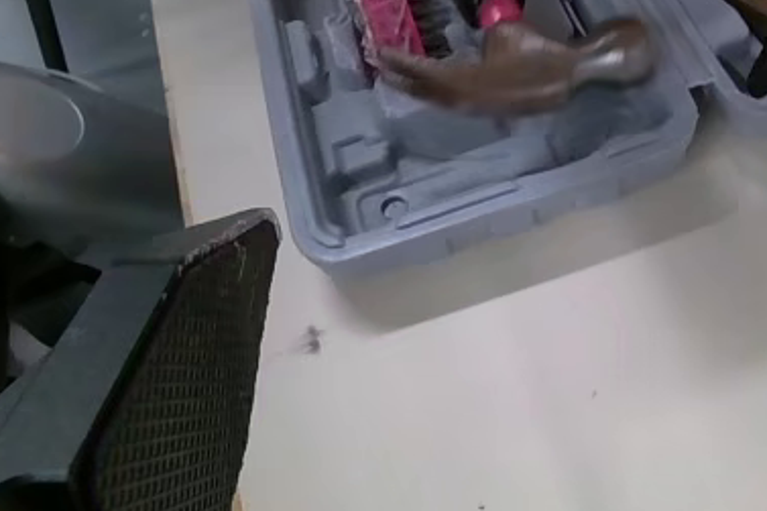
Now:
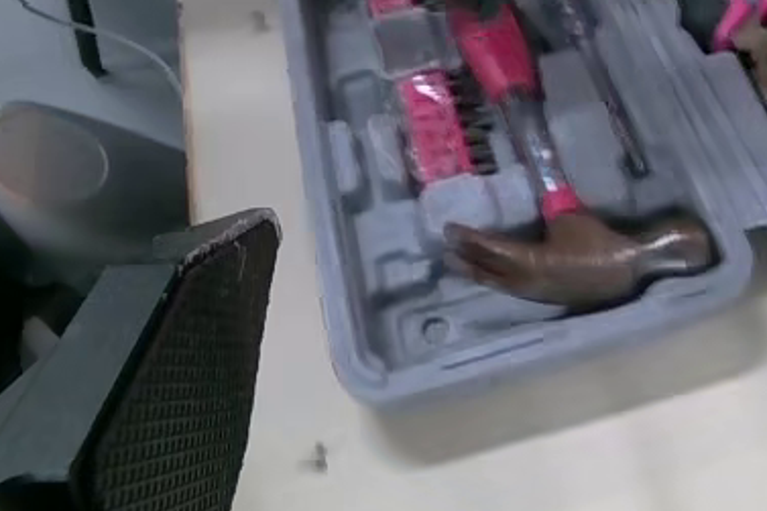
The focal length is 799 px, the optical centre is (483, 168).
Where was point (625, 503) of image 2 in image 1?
[582, 350]
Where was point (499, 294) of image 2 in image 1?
[454, 166]
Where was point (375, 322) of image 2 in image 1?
[335, 202]
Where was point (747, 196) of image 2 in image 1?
[691, 58]
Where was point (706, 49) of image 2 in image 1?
out of view
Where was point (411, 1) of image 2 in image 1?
out of view
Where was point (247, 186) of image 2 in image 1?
[209, 93]
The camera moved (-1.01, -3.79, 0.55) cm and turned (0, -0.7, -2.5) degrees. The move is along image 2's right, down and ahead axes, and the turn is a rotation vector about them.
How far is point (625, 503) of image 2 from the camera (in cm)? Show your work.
In image 1: (582, 350)
Lens distortion: small
Corrected for the turn = (582, 350) rotated by (0, 0.7, 2.5) degrees = (584, 355)
Disparity in y = 355 - 503 = -148 px
Pixels from centre = 355 - 168 = 187 px
Depth = (focal length * move down - pixels from centre * move ahead) / disparity = (799 * (-3.79) - 187 * 0.55) / (-148) = (-3028.21 - 102.85) / (-148) = -3131.06 / (-148) = 21.2 cm
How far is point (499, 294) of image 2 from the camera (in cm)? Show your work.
In image 1: (454, 166)
Lens distortion: small
Corrected for the turn = (454, 166) rotated by (0, 0.7, 2.5) degrees = (464, 165)
Disparity in y = 165 - 294 = -129 px
Pixels from centre = 165 - 168 = -3 px
Depth = (focal length * move down - pixels from centre * move ahead) / disparity = (799 * (-3.79) - (-3) * 0.55) / (-129) = (-3028.21 - (-1.65)) / (-129) = -3026.56 / (-129) = 23.5 cm
